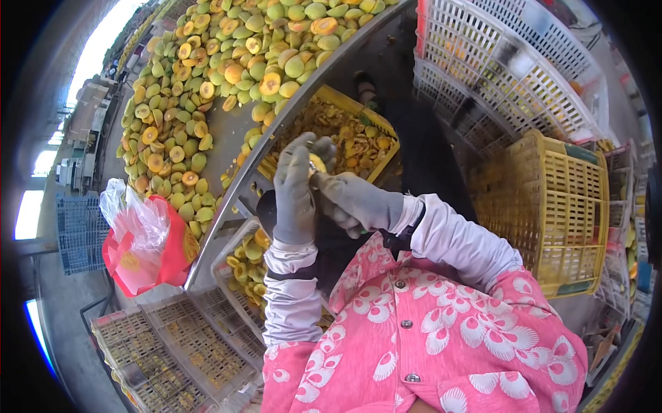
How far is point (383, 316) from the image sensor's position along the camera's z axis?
0.275 m

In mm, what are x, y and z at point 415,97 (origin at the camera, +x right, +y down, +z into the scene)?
(310, -488, 739)

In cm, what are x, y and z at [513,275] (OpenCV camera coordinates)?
(22.9, 7.8, 20.1)

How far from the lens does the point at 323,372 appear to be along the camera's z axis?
218 mm

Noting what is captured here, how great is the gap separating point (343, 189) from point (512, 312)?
26.5 cm

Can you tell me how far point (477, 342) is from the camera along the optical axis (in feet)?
0.495

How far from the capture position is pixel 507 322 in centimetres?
15.9

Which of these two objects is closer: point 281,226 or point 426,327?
point 426,327

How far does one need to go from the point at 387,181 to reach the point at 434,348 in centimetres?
68.5

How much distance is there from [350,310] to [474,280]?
20.7 centimetres

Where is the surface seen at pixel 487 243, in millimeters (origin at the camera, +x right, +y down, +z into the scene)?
(210, 39, 247)

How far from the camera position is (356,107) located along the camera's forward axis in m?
0.560

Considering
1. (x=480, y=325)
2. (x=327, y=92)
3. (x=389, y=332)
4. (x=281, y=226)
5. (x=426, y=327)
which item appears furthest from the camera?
(x=327, y=92)

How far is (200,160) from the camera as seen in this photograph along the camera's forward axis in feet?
1.721

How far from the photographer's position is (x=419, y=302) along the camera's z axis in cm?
25.7

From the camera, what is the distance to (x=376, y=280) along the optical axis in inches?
13.64

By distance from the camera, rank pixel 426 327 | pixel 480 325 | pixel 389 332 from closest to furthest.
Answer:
pixel 480 325, pixel 426 327, pixel 389 332

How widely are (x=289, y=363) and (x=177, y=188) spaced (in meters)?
0.598

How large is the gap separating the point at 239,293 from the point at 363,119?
76.8 cm

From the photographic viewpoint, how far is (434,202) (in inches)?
10.60

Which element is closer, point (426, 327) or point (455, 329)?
point (455, 329)

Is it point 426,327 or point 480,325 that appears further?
point 426,327

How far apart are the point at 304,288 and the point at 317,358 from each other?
0.373ft
